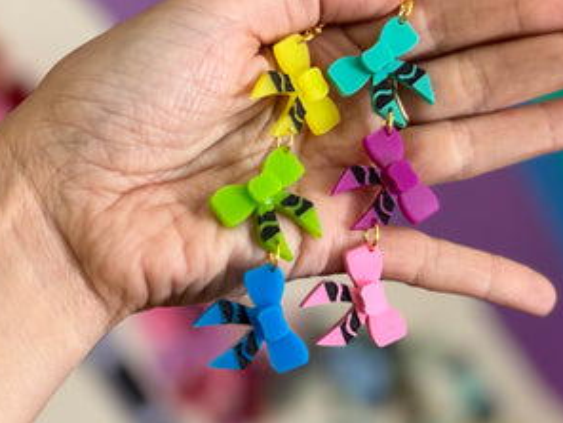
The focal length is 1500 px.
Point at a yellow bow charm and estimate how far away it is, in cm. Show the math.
Pixel: (297, 90)
Edges: (282, 40), (312, 132)
Size in the image = √((312 - 282)² + (132 - 40)²) = 97 px
Real size ≈ 2.6 cm
Depth = focal length × real size / size in the image = 1500 × 2.6 / 97 = 40.2 cm
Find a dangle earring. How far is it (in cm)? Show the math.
Pixel: (383, 180)
Edges: (352, 340), (406, 0)
Size in the image = √((406 - 352)² + (340 - 0)²) = 344 px
Real size ≈ 9.3 cm
Depth = focal length × real size / size in the image = 1500 × 9.3 / 344 = 40.6 cm
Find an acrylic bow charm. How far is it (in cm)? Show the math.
Pixel: (259, 324)
Edges: (246, 273), (276, 370)
Size in the image = √((276 - 246)² + (370 - 273)²) = 102 px
Real size ≈ 2.7 cm
Depth = focal length × real size / size in the image = 1500 × 2.7 / 102 = 39.7 cm
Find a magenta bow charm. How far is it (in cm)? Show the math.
Pixel: (388, 181)
Edges: (364, 140), (413, 221)
Size in the image = √((413 - 364)² + (221 - 140)²) = 95 px
Real size ≈ 2.6 cm
Depth = focal length × real size / size in the image = 1500 × 2.6 / 95 = 41.1 cm
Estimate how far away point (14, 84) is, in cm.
48.9
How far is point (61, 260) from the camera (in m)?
0.400
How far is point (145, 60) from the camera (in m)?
0.396
